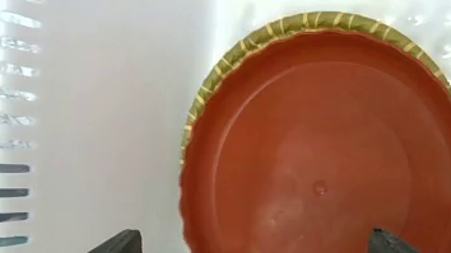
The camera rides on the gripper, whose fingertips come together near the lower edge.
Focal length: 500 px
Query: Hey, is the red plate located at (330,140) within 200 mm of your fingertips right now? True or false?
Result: True.
